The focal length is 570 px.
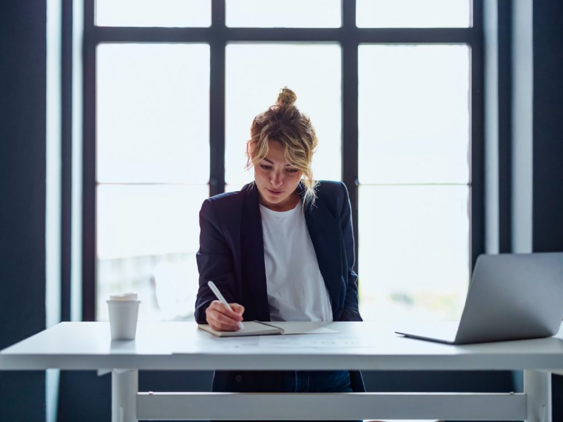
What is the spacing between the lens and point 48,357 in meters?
1.11

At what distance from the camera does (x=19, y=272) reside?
8.08 feet

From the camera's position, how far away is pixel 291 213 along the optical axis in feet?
5.83

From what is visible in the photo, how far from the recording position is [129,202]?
2800 millimetres

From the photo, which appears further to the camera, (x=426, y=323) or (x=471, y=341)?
(x=426, y=323)

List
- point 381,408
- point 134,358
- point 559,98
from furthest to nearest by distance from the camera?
point 559,98 > point 381,408 > point 134,358

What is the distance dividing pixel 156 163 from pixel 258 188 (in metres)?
1.19

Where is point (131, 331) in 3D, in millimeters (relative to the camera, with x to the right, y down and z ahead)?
(-338, 272, 1278)

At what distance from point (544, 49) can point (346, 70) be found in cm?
88

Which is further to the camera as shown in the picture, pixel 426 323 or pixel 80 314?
pixel 80 314

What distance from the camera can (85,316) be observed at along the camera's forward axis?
2.78 metres

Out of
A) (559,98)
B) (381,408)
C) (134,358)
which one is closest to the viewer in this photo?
(134,358)

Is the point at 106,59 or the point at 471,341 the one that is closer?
the point at 471,341

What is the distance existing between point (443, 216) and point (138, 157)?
154 centimetres

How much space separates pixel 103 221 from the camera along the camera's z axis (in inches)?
111

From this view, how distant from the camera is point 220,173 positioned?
9.11 feet

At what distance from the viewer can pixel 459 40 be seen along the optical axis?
9.18 ft

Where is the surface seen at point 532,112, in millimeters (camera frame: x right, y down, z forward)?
(1080, -425, 2431)

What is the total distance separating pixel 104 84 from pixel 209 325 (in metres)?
1.80

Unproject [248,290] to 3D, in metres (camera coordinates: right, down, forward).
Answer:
(-0.10, 0.23, 1.65)

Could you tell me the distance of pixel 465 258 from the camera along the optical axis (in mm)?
2808

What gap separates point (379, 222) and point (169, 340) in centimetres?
172

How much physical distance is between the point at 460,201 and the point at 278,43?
1199mm
